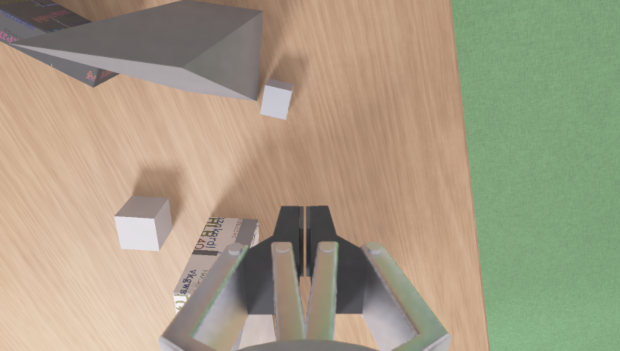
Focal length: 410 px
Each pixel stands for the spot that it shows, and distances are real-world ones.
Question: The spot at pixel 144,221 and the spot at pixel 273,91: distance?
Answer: Approximately 5.6 inches

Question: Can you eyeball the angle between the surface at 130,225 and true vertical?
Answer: Approximately 90°

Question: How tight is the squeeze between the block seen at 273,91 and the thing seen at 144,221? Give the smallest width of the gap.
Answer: Approximately 4.6 inches

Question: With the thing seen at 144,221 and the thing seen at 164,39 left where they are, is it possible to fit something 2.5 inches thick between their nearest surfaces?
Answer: Yes

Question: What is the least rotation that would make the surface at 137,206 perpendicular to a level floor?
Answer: Approximately 0°

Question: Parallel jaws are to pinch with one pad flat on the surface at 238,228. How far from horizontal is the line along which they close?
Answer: Approximately 0°

